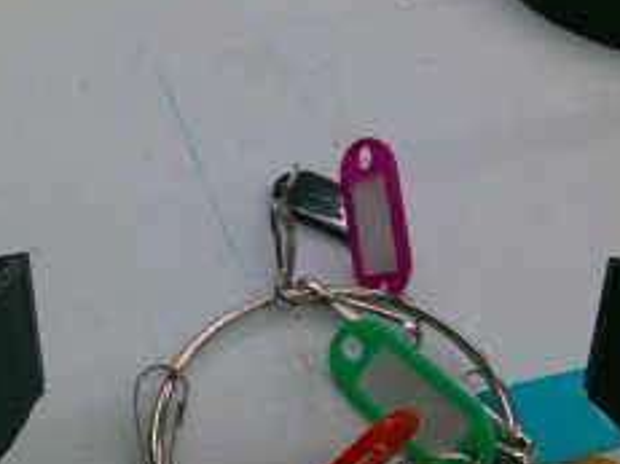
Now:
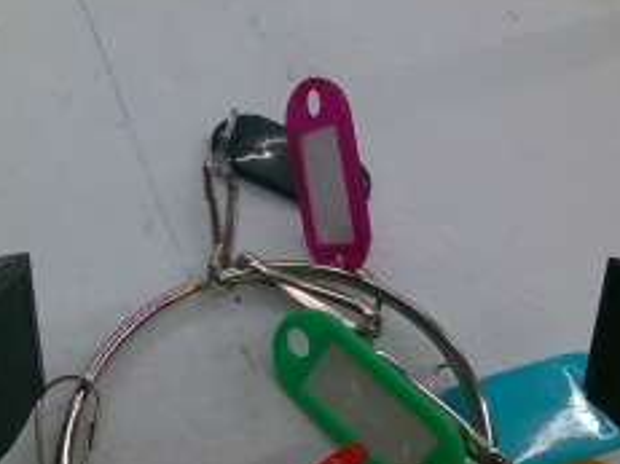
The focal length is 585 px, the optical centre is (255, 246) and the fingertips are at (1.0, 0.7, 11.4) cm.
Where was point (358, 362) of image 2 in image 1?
[404, 360]
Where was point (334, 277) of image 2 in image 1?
[380, 300]
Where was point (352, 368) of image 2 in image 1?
[399, 366]
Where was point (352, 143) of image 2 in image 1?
[398, 190]
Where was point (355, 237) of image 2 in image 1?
[398, 267]
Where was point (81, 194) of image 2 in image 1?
[164, 227]
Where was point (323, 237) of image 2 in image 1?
[369, 268]
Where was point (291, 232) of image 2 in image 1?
[341, 265]
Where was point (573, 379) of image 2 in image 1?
[581, 388]
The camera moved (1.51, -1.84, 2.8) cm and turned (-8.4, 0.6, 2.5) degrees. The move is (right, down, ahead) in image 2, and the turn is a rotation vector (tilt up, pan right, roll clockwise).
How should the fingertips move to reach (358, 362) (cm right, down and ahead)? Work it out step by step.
In image 1: (404, 360)
Lens distortion: small
With the camera's turn undone = (404, 360) rotated by (8.4, -0.6, -2.5) degrees = (398, 266)
Parallax in y = 266 - 362 = -96 px
Pixels from centre = 266 - 246 = 20 px
Depth = (focal length * move down - pixels from centre * move ahead) / parallax = (585 * (-1.84) - 20 * 2.8) / (-96) = (-1076.4 - 56) / (-96) = -1132.4 / (-96) = 11.8 cm
Right of the camera = (x - centre x) * depth / focal length = (358 - 255) * 11.8 / 585 = 2.1 cm
Down from the camera = (y - centre y) * depth / focal length = (362 - 246) * 11.8 / 585 = 2.3 cm
Offset = (right, down, depth) - fingertips = (2.1, 2.3, 11.8) - (1.0, 0.7, 11.4) = (1.1, 1.6, 0.4) cm
Between the fingers? maybe
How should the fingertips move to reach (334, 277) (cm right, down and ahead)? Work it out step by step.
In image 1: (380, 300)
Lens distortion: small
With the camera's turn undone = (380, 300) rotated by (8.4, -0.6, -2.5) degrees = (374, 209)
Parallax in y = 209 - 277 = -68 px
Pixels from centre = 209 - 246 = -37 px
Depth = (focal length * move down - pixels from centre * move ahead) / parallax = (585 * (-1.84) - (-37) * 2.8) / (-68) = (-1076.4 - (-103.6)) / (-68) = -972.8 / (-68) = 14.3 cm
Right of the camera = (x - centre x) * depth / focal length = (334 - 255) * 14.3 / 585 = 1.9 cm
Down from the camera = (y - centre y) * depth / focal length = (277 - 246) * 14.3 / 585 = 0.8 cm
Offset = (right, down, depth) - fingertips = (1.9, 0.8, 14.3) - (1.0, 0.7, 11.4) = (0.9, 0.1, 2.9) cm
Between the fingers? no
